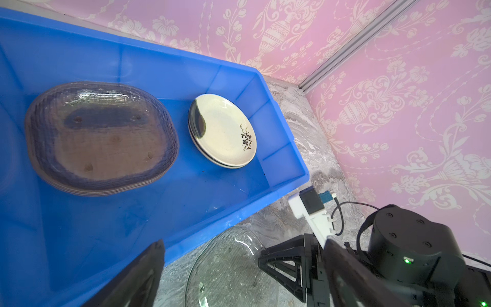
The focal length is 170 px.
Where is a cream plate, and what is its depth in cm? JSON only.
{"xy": [220, 128], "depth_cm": 34.4}
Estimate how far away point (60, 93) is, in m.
0.199
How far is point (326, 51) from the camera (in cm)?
63.4
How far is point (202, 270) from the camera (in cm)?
24.5
